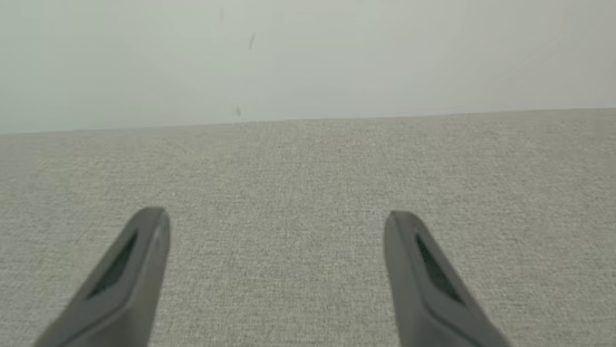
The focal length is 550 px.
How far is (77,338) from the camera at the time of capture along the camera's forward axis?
0.248 ft

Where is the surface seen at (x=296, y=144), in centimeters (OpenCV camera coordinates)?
(-0.9, -2.1, 39.7)

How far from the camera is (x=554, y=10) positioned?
637mm

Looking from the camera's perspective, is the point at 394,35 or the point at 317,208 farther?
the point at 394,35

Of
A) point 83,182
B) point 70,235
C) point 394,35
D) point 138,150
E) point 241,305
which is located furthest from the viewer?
point 394,35

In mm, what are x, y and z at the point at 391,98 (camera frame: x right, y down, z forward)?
(107, -96, 709)

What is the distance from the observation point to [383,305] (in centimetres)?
25.0

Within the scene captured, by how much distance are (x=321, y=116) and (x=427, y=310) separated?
644 millimetres

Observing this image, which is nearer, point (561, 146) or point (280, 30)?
point (561, 146)

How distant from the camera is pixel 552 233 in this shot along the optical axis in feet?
0.961

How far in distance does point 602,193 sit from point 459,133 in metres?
0.107

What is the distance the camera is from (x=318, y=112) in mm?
720

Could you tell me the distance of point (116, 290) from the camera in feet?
0.275

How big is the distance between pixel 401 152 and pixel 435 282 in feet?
0.940

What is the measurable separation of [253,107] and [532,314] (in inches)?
20.54

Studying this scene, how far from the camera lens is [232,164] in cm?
36.8

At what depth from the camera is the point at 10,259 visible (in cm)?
28.4

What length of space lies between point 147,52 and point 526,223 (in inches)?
20.83

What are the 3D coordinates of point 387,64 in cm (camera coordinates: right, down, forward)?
(9.9, -13.6, 68.2)

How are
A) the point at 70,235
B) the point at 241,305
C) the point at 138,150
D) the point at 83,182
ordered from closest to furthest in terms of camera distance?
the point at 241,305 < the point at 70,235 < the point at 83,182 < the point at 138,150

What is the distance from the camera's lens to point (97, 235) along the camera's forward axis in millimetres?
300

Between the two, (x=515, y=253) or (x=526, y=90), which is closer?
(x=515, y=253)

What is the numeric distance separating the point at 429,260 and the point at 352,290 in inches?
6.40
